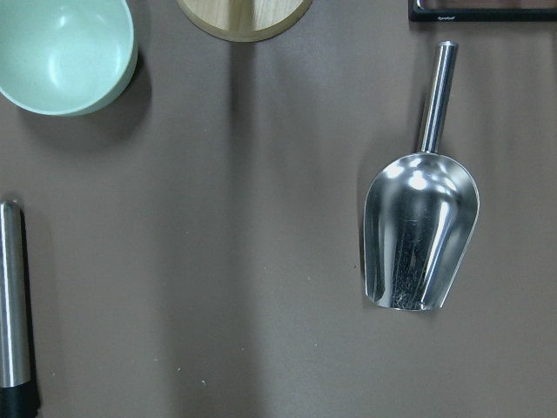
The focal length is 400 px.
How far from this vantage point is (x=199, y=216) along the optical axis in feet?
1.280

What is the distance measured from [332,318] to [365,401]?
83 millimetres

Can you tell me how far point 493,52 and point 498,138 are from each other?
84 mm

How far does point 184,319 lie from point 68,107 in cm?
22.9

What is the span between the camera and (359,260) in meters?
0.384

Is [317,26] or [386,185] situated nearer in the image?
[386,185]

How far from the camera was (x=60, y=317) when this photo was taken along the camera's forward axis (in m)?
0.391

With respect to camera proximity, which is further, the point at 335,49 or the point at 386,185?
the point at 335,49

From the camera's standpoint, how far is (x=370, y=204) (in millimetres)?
355

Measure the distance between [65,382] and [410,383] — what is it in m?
0.330

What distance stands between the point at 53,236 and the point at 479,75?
0.442m

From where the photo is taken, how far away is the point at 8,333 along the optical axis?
0.372 metres

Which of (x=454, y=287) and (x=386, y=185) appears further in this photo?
(x=454, y=287)

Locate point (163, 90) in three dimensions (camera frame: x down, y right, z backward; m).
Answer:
(-0.116, -0.114, -0.396)

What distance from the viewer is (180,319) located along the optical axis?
387mm

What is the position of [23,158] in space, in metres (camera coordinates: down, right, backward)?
(-0.048, -0.253, -0.398)

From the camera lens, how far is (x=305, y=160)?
1.276 feet

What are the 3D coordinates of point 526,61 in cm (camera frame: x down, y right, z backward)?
(-14.0, 23.7, -38.5)

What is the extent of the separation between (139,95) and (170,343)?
9.59 inches

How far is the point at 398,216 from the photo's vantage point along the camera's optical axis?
35.7 centimetres

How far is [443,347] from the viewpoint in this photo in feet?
1.240
